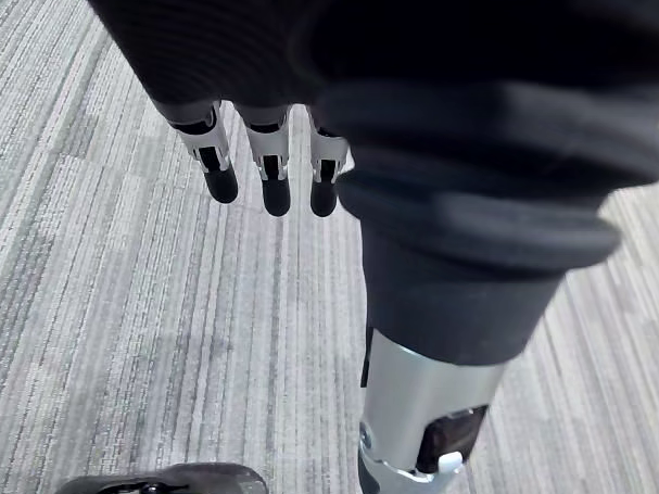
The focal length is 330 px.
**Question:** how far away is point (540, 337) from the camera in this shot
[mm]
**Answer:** Along the camera's viewing axis, point (540, 337) is 590 millimetres out.

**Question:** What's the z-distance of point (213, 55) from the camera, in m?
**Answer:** Point (213, 55) is at a depth of 0.067 metres.

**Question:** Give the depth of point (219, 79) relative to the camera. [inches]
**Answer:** From the viewpoint of this photo, point (219, 79) is 2.9 inches away.

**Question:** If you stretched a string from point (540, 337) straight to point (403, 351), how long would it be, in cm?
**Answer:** Between point (540, 337) and point (403, 351), the distance is 65.4 centimetres.

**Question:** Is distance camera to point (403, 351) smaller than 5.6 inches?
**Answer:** yes

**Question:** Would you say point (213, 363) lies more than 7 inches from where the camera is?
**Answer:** yes

